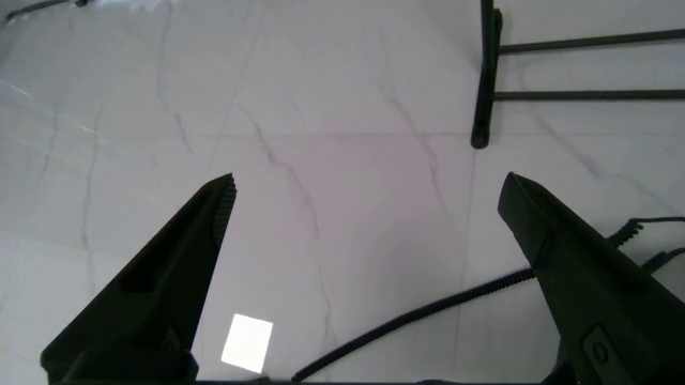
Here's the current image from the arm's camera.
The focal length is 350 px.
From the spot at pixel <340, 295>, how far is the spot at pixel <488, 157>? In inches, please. That's roughly 18.4 inches.
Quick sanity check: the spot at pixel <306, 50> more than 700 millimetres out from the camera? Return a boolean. True
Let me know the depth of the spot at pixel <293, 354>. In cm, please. Its depth is about 78.8 centimetres.
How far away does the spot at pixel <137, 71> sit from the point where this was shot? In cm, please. 147.1 centimetres.
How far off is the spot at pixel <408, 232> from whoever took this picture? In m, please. 0.807 metres or so.
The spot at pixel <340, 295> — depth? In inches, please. About 31.6 inches from the camera.
